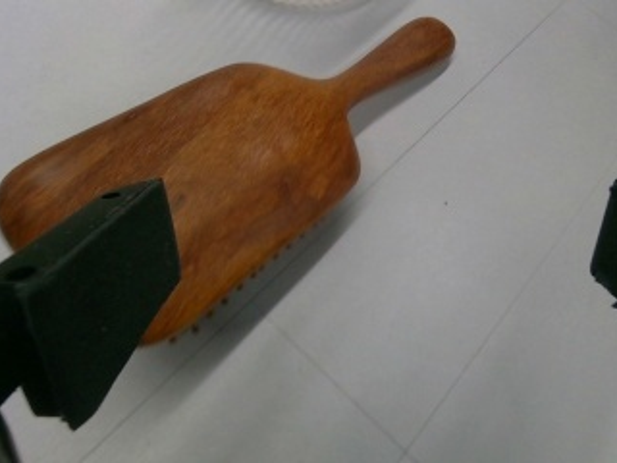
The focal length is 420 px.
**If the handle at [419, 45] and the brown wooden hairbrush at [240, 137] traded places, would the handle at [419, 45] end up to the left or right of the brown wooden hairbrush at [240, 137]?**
left

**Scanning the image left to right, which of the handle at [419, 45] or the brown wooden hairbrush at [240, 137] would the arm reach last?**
the handle

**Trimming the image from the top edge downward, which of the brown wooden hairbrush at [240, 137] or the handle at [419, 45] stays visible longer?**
the brown wooden hairbrush

